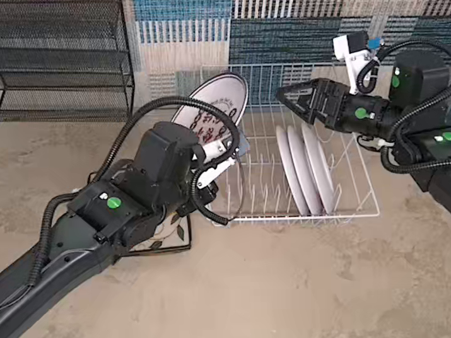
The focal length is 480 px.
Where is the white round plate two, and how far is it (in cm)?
(293, 181), 89.7 cm
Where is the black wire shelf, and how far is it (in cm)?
(43, 50), 112.1 cm
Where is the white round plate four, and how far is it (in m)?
(316, 156), 0.932 m
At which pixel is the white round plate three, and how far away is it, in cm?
(301, 160), 92.0 cm
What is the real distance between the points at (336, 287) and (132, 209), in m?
0.57
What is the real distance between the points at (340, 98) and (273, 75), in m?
0.54
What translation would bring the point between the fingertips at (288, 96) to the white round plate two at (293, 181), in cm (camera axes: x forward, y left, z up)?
13.8, -3.6, -14.2
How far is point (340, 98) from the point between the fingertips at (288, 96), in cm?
11.0
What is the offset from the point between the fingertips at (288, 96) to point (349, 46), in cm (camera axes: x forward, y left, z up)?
-6.4, -7.5, 6.3
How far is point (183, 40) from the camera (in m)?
1.11
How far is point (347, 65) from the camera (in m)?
0.69
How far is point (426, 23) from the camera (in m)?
1.09
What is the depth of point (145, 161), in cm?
54.8
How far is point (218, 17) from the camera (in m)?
1.07
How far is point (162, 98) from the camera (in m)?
0.56
